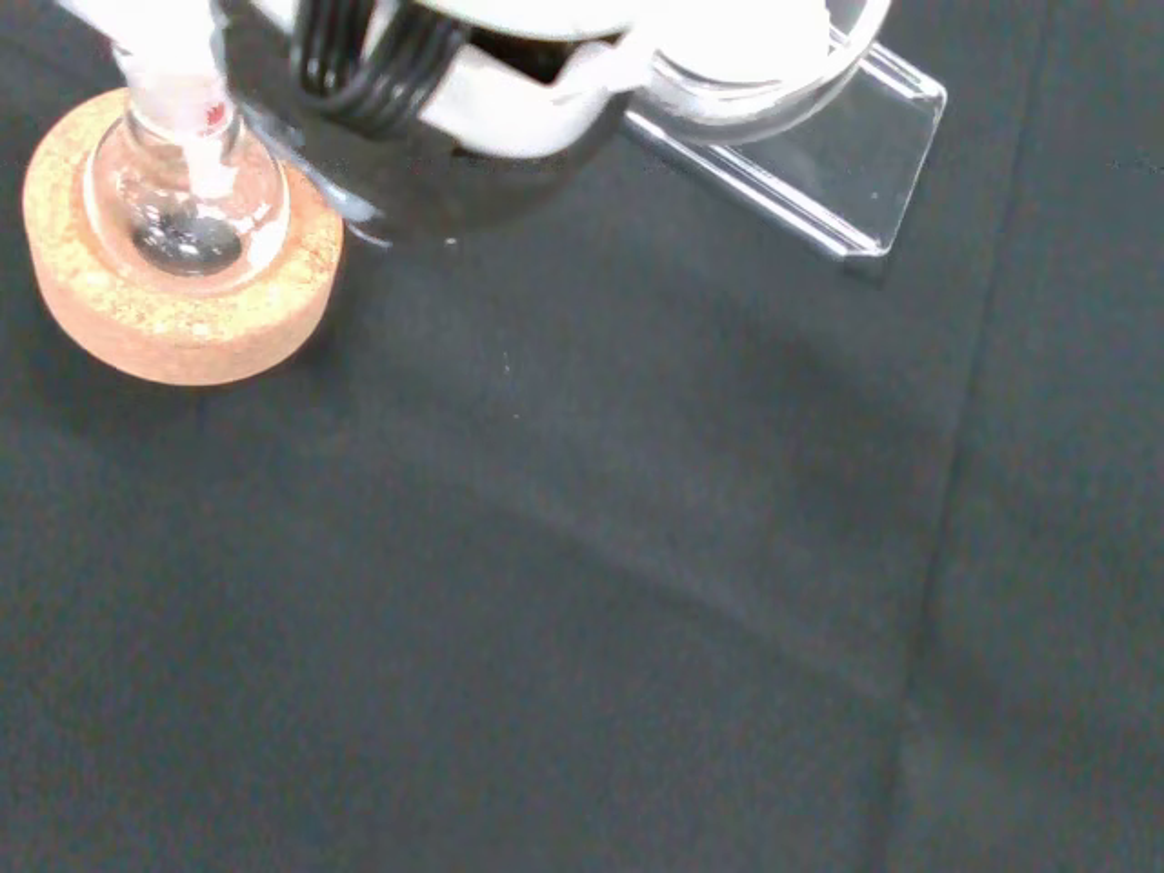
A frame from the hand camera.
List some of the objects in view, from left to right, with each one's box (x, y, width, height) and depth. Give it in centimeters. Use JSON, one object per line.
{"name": "round cork ring stand", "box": [24, 89, 320, 297], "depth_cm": 27.6}
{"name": "glass round-bottom flask", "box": [84, 49, 205, 246], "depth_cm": 26.8}
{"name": "clear plastic tray", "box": [626, 44, 322, 216], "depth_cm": 41.5}

